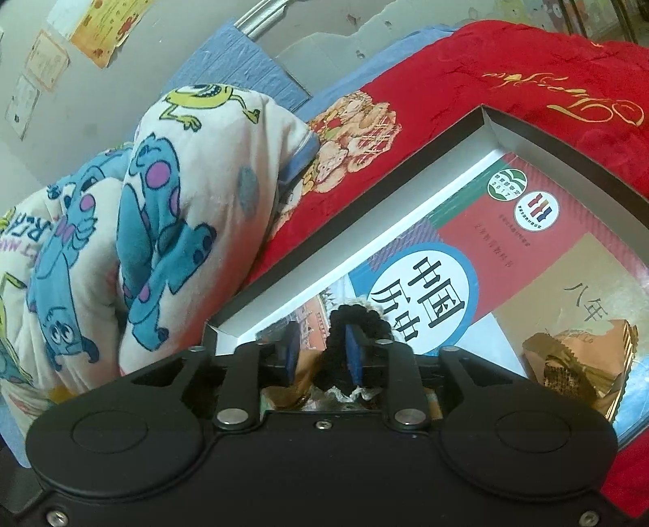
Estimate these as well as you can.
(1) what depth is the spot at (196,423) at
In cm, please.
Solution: ~5.0 centimetres.
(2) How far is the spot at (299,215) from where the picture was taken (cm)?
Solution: ~36.0 centimetres.
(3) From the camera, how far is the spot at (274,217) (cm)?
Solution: ~40.9 centimetres.
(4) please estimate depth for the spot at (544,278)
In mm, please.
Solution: ~121 millimetres.
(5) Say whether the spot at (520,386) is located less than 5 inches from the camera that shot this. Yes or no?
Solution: Yes.
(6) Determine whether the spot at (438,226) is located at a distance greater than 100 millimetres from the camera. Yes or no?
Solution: Yes.
